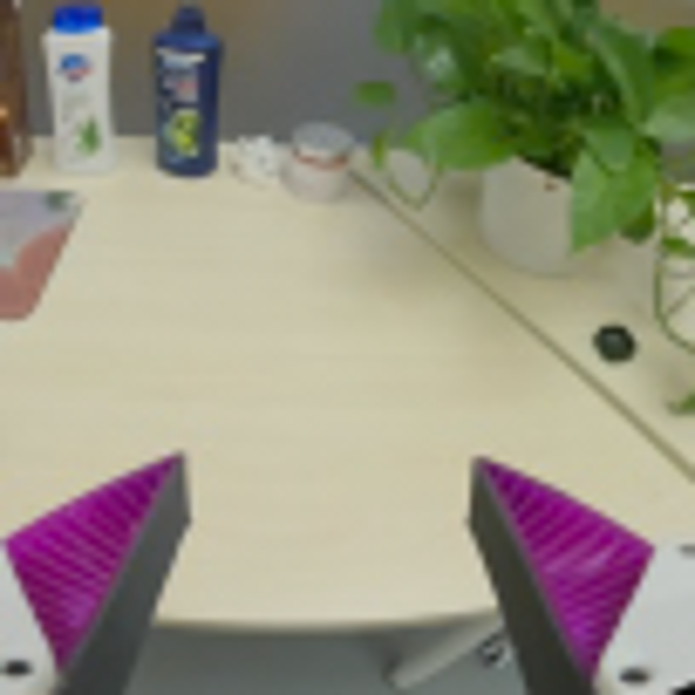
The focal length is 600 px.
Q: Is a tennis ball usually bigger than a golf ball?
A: Yes, a tennis ball is bigger.
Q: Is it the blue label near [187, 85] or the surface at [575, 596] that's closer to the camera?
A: The surface at [575, 596].
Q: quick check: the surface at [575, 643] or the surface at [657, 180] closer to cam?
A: The surface at [575, 643].
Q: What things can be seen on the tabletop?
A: Bottles, a small jar, a crumpled white item, a potted plant, a small black object and a flat pink-and-grey item
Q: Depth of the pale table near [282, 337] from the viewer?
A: 523 millimeters.
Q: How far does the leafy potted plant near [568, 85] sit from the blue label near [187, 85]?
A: 395 millimeters.
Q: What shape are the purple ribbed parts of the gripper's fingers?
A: They look roughly triangular, narrowing to a point at the tip.
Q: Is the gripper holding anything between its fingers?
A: No, it's empty.
